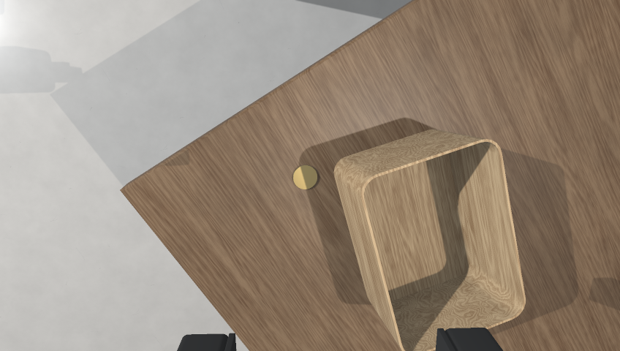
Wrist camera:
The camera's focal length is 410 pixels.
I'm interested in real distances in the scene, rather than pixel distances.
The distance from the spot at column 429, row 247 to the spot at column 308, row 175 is 5.4 inches.
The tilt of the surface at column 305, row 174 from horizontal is 0 degrees.
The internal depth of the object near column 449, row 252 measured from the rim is 3.0 inches.
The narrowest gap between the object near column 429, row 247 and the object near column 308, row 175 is 0.6 inches.
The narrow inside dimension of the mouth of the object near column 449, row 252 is 4.1 inches.
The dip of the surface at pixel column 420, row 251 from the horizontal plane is 0 degrees.
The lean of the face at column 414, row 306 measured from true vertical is 0 degrees.
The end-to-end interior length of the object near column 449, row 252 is 5.7 inches.
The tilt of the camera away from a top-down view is 16 degrees.
